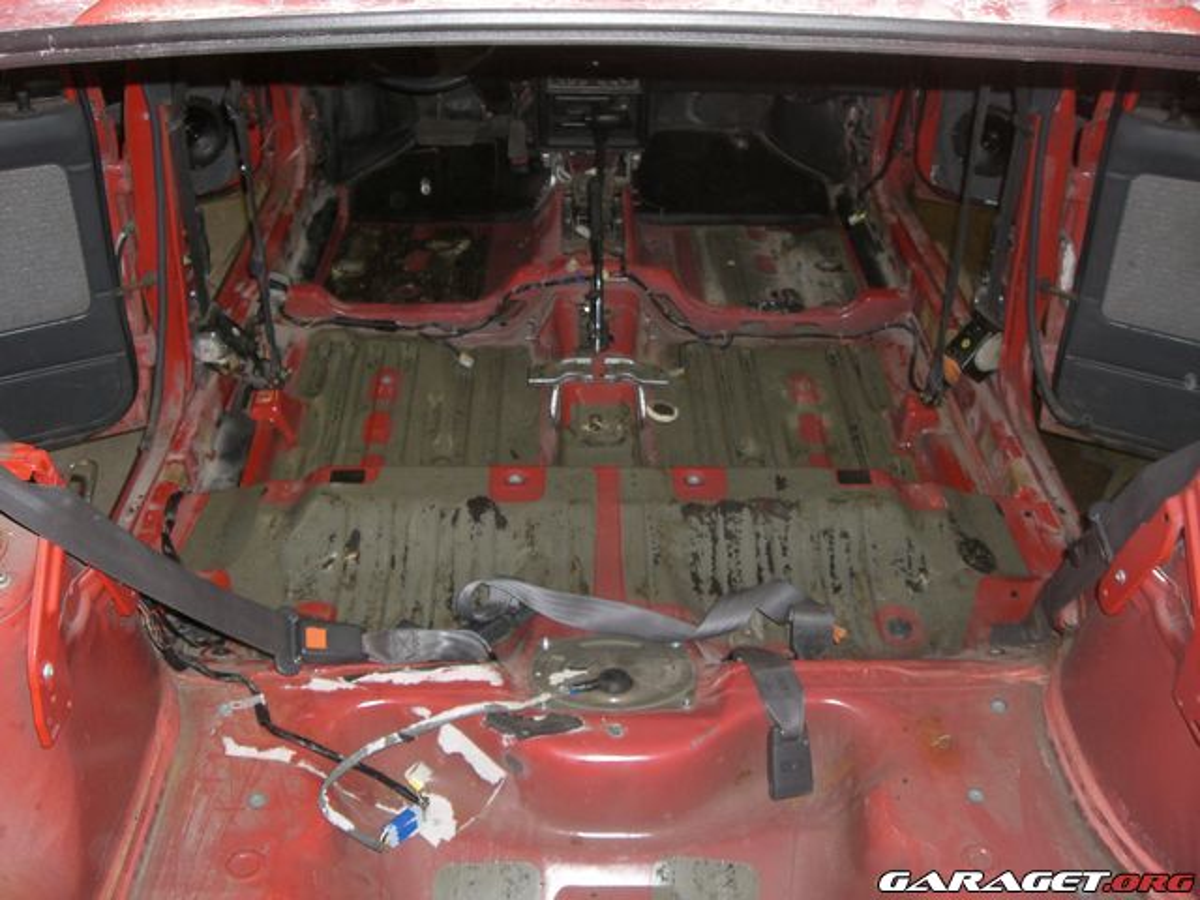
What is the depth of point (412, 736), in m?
1.355
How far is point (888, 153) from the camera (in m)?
2.775
